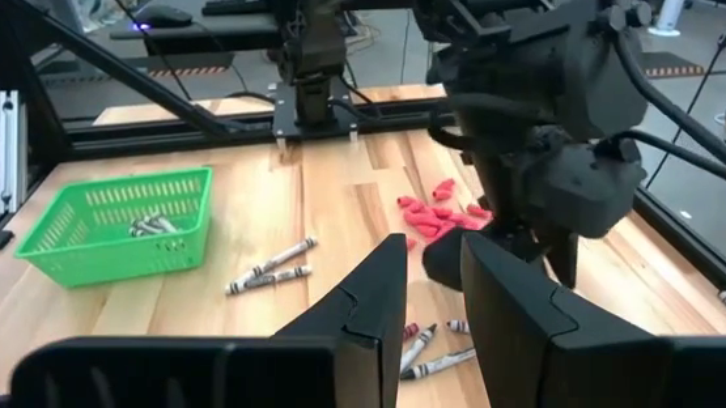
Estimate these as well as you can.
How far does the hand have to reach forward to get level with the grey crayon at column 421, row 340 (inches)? Approx. 7.3in.
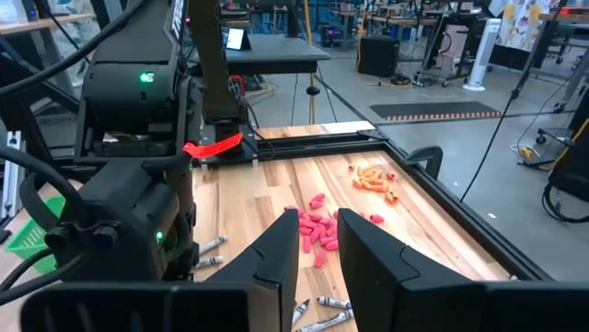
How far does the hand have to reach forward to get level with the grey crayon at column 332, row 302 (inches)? Approx. 7.1in.
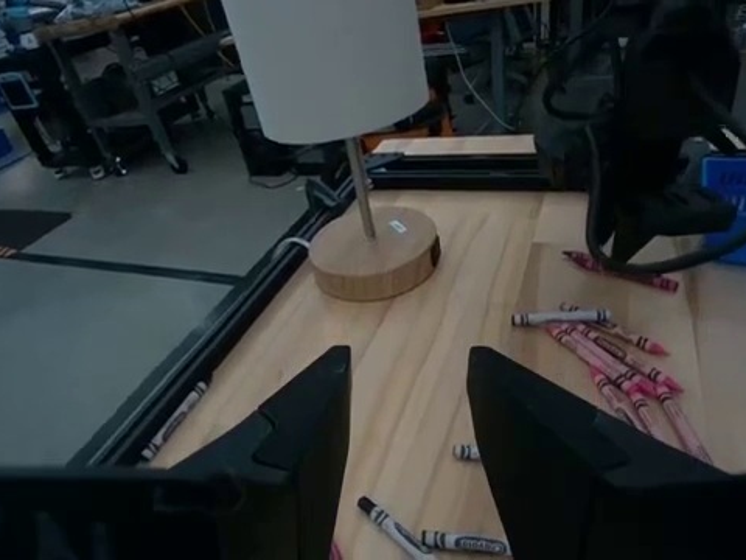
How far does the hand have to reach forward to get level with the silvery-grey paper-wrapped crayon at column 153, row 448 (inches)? Approx. 9.0in.
